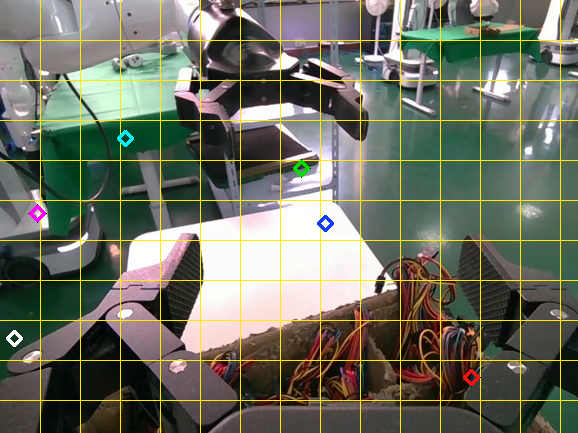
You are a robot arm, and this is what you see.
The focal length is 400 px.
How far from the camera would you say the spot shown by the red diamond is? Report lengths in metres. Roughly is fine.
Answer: Approx. 0.4m
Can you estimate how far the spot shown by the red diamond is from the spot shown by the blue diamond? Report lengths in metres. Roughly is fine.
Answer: Approx. 0.7m
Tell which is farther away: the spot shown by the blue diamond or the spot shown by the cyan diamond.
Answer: The spot shown by the cyan diamond
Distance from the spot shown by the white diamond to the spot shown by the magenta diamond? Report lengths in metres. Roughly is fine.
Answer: Approx. 0.5m
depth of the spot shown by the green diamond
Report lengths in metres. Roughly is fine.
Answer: Approx. 1.7m
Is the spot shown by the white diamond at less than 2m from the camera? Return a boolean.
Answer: True
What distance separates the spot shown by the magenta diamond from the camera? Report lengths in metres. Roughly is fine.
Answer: Approx. 1.6m
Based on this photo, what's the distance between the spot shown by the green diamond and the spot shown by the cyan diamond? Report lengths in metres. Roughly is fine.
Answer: Approx. 0.7m
